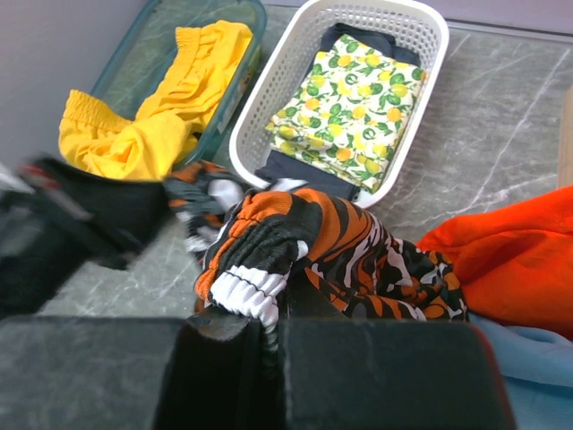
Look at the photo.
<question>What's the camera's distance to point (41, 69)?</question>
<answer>0.610 metres or so.</answer>
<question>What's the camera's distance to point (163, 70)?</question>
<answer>0.691 metres or so.</answer>
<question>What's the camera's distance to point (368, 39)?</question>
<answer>0.581 metres or so.</answer>
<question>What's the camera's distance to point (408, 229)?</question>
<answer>0.504 metres or so.</answer>
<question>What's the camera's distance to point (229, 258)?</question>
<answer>0.098 metres or so.</answer>
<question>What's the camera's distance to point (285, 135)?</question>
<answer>0.505 metres or so.</answer>
